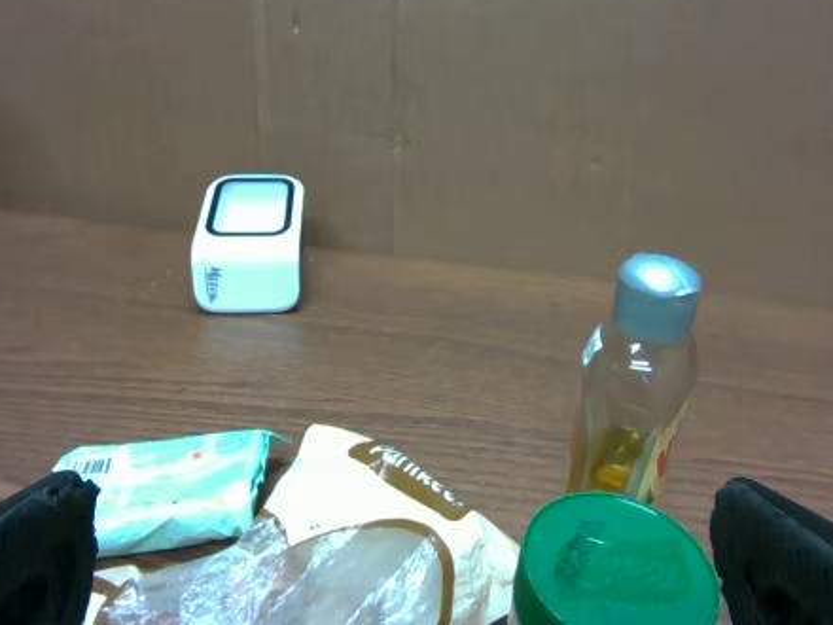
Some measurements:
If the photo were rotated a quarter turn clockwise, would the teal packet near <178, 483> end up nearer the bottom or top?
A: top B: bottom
A
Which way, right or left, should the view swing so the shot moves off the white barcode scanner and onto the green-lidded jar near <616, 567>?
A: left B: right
B
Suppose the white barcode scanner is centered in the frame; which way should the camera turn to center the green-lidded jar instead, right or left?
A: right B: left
A
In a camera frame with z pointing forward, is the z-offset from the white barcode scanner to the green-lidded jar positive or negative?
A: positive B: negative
B
